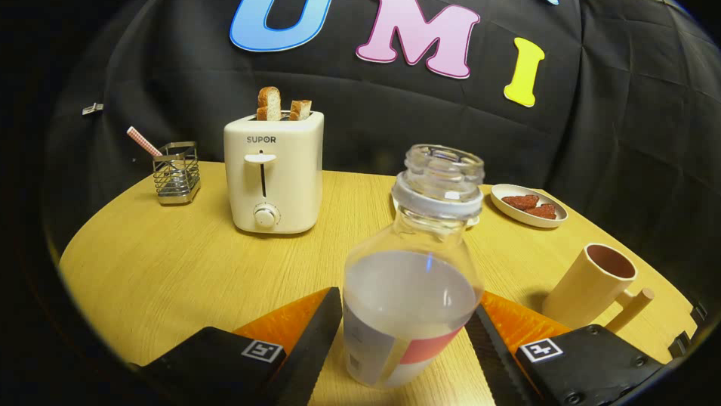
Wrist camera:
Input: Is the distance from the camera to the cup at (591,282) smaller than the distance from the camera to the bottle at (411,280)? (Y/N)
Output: N
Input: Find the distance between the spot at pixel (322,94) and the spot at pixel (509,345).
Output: 26.0 inches
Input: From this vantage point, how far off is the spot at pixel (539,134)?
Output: 29.3 inches
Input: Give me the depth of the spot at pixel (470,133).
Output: 27.6 inches
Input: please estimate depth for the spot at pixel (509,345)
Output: 2.8 inches
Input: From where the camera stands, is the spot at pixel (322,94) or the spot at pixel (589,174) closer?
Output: The spot at pixel (322,94)
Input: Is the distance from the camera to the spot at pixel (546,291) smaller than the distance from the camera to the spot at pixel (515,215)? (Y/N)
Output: Y
